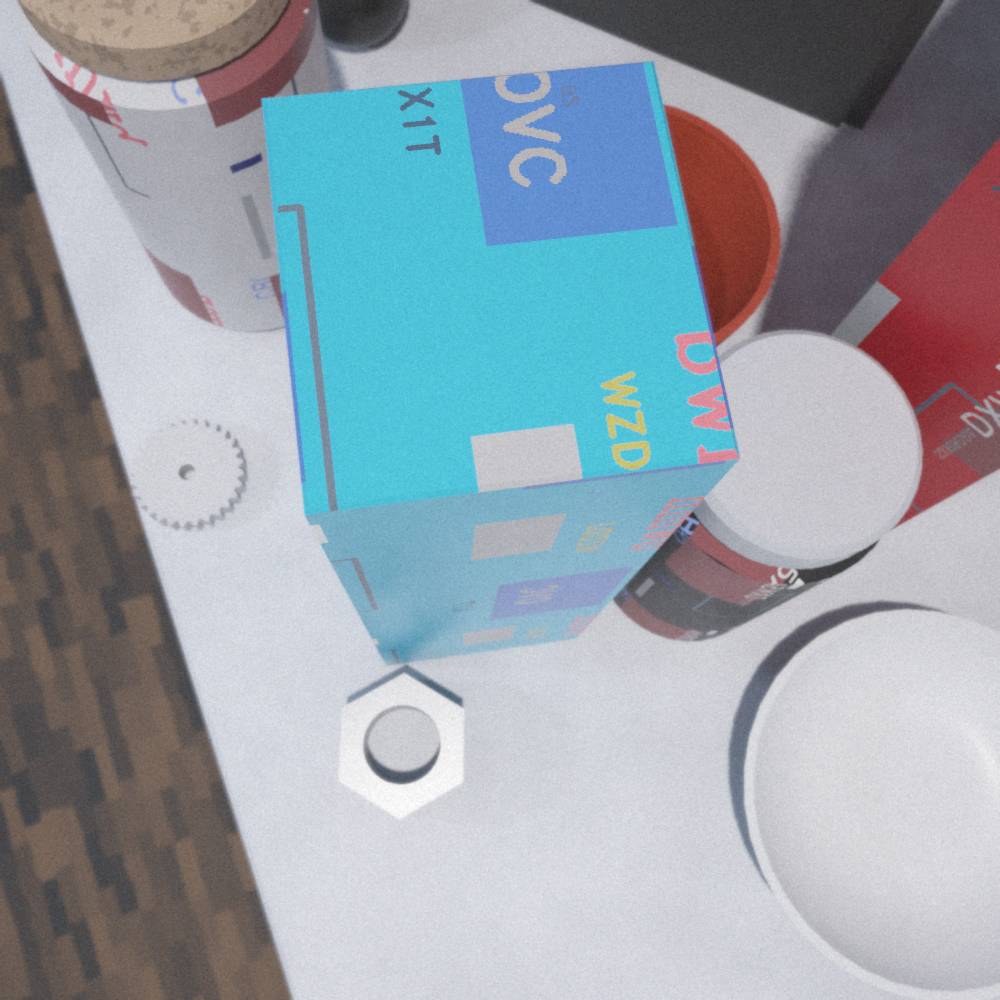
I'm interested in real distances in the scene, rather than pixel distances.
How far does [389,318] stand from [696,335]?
1.87 inches

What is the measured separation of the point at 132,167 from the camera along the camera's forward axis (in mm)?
277

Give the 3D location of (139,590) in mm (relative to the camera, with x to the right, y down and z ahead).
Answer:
(-400, 101, 1142)

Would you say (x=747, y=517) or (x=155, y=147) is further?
(x=155, y=147)

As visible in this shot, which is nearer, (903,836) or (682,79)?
(903,836)

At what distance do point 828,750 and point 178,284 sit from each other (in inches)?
10.63

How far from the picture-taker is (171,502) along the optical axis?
35.2 cm

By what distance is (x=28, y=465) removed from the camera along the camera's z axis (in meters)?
1.173

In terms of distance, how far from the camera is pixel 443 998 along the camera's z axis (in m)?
0.323

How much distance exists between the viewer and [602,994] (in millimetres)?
325

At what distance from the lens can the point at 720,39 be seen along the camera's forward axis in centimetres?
39.8

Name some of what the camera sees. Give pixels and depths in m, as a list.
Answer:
- nut [363,725]: 0.323 m
- box [492,348]: 0.157 m

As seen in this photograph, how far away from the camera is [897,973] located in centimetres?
30.9

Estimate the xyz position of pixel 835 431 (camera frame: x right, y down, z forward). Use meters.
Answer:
(0.078, -0.016, 0.238)

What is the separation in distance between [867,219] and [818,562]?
22.1 cm

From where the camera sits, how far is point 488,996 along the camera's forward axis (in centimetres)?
32.3

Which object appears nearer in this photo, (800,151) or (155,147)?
(155,147)

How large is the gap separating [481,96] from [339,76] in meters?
0.268
